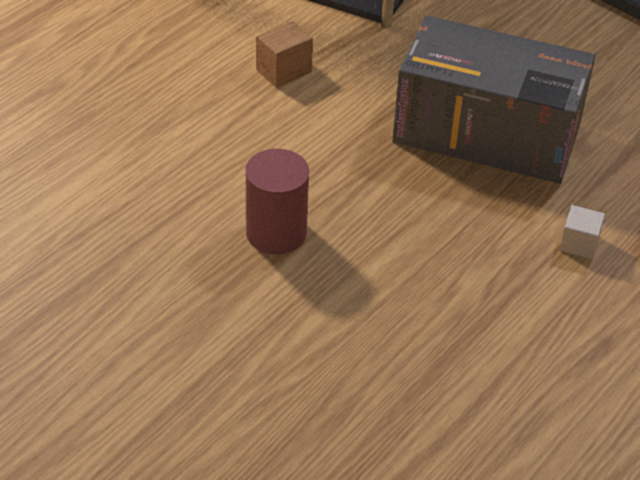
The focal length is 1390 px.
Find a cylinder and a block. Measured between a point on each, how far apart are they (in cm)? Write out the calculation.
Cylinder: pixel (276, 200), depth ≈ 91.2 cm
Block: pixel (284, 54), depth ≈ 105.5 cm
Offset across the image ≈ 11.5 cm
Depth offset = 105.5 − 91.2 = 14.3 cm
Straight-line distance = √(offset across the image² + depth offset²) = √(11.5² + 14.3²) = 18.4 cm
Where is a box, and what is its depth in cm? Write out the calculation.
Pixel: (492, 98)
Opposite edges: (398, 74), (581, 119)
Apparent span = √((581 − 398)² + (119 − 74)²) = 188 px
Physical span ≈ 13.5 cm
Depth = focal length × physical span / apparent span = 1390 × 13.5 / 188 = 99.8 cm
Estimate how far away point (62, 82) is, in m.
1.070
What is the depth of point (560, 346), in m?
0.900
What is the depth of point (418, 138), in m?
1.022
